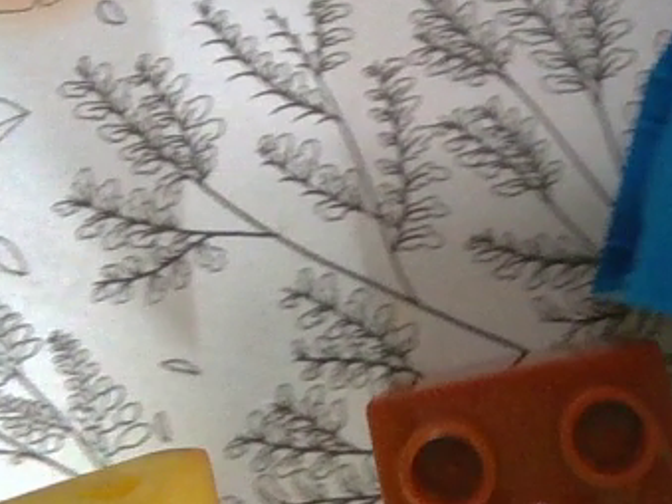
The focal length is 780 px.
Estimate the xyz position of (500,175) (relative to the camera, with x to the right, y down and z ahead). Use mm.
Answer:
(22, -10, 100)

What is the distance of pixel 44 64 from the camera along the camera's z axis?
11.5 centimetres

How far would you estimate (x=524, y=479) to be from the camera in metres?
0.078

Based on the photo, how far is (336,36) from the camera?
10.6 centimetres

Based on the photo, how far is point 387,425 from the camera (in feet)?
0.273

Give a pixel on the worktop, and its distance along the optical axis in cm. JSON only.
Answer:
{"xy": [102, 213], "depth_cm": 11.1}

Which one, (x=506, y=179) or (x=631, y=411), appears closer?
(x=631, y=411)

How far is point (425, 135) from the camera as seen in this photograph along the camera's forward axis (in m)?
0.103

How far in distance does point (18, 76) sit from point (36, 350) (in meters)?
0.039

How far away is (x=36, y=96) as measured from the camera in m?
0.114

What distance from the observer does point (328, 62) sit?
0.106 meters

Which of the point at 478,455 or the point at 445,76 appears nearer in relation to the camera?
the point at 478,455

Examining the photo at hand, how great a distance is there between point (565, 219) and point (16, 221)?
75mm

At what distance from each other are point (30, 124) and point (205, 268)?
3.3 cm

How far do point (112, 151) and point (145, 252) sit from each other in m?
0.015

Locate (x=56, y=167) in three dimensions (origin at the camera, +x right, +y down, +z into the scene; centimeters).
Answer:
(-3.9, -1.2, 11.3)

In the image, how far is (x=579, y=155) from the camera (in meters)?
0.098
